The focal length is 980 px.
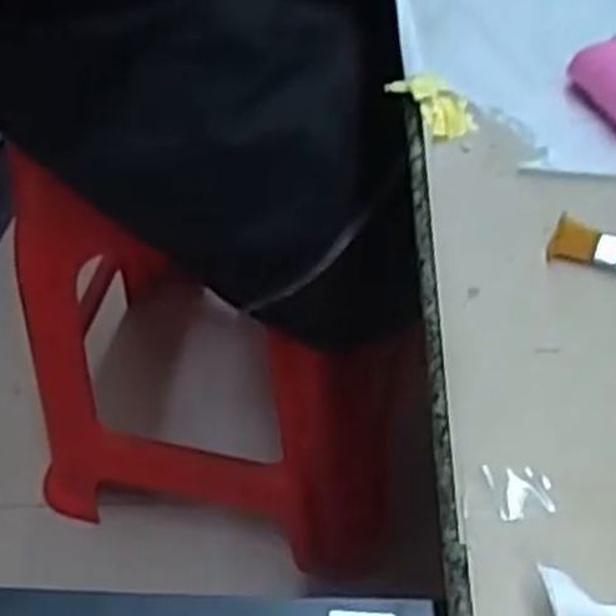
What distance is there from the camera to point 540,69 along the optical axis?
0.403 metres

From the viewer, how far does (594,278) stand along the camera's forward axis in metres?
0.330

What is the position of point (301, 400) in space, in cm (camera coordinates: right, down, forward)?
(-0.9, 12.5, 130.4)

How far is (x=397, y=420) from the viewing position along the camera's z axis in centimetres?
123.4

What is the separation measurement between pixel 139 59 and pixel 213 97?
0.052 m

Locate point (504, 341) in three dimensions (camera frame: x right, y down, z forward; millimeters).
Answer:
(62, 11, 314)

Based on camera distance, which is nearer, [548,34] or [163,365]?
[548,34]

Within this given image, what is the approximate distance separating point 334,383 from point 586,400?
0.983 metres

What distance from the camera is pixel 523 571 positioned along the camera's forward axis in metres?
0.261

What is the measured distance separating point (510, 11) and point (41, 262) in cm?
53.6

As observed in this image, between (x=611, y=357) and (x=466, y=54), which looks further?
(x=466, y=54)

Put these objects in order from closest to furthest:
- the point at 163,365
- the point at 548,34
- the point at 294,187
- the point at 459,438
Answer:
the point at 459,438, the point at 548,34, the point at 294,187, the point at 163,365

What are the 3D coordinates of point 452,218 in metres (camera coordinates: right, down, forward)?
(0.051, -0.031, 0.356)

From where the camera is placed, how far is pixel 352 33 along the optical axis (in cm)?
62.7

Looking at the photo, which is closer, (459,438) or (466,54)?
(459,438)

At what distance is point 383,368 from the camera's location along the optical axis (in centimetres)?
122.7

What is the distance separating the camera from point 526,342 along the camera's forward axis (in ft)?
1.026

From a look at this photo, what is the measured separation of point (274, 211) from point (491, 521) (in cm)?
36.6

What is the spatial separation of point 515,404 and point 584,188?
0.100 meters

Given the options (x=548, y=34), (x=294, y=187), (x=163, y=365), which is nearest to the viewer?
(x=548, y=34)

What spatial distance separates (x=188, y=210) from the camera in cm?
62.4

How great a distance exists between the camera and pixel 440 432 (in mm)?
301

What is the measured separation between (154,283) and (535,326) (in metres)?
1.008
